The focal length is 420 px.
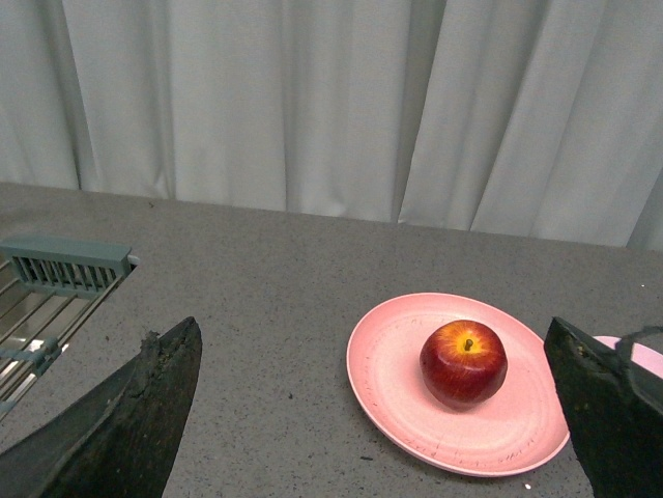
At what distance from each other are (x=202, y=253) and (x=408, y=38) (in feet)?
1.420

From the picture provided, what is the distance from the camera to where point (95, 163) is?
0.747m

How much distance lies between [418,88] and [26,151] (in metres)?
0.702

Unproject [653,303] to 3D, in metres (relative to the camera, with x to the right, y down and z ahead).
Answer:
(0.462, 0.069, 0.587)

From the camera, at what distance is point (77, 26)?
23.96 inches

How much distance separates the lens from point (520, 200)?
68.0 centimetres

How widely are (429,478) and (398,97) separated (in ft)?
1.644

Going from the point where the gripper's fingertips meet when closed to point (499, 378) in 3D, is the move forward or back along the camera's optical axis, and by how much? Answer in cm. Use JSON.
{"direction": "forward", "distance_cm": 27.6}

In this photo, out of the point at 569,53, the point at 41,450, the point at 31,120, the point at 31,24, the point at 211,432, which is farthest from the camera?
the point at 31,120

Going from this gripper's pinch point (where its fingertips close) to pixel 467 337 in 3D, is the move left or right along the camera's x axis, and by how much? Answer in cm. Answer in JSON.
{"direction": "right", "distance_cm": 12.1}

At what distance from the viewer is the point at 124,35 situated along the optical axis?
24.41 inches

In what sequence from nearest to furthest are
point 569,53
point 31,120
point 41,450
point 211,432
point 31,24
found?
point 41,450 → point 211,432 → point 569,53 → point 31,24 → point 31,120

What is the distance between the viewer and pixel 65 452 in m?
0.060

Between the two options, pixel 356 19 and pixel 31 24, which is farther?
pixel 31 24

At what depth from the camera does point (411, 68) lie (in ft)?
1.999

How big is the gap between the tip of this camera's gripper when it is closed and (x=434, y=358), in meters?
0.309

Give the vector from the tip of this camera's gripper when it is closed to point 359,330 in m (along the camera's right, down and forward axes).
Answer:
(0.023, 0.066, 0.365)

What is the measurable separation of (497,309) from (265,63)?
0.474m

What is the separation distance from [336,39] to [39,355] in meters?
0.558

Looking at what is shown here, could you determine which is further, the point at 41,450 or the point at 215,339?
the point at 215,339

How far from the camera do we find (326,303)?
54.6 centimetres

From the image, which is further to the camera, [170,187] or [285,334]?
[170,187]

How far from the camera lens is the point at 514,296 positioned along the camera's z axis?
581mm

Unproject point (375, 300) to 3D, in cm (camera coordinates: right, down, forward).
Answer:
(6.0, 6.0, 55.6)

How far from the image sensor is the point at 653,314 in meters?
0.565

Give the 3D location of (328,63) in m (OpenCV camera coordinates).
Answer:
(-0.003, -0.283, 0.608)

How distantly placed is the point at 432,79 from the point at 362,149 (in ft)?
0.484
